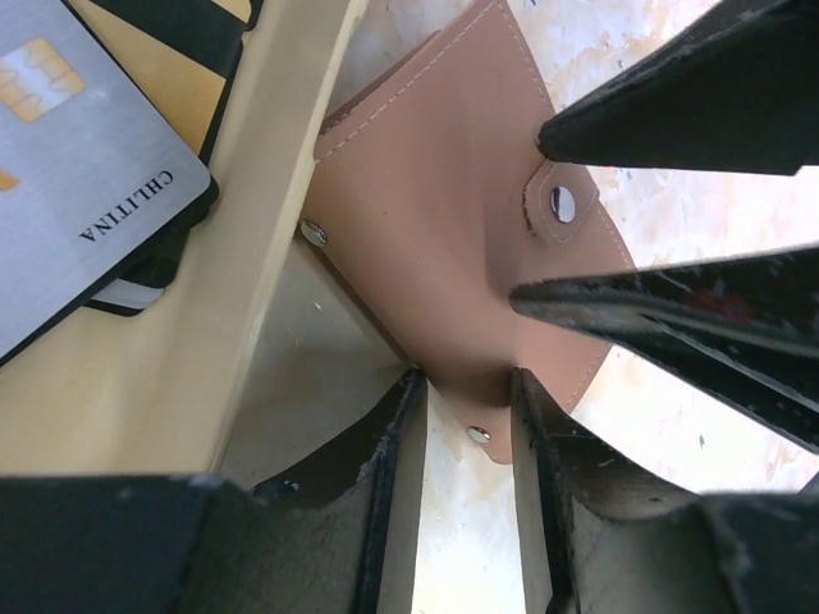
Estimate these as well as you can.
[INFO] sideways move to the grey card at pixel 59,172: Left: 2.5 inches
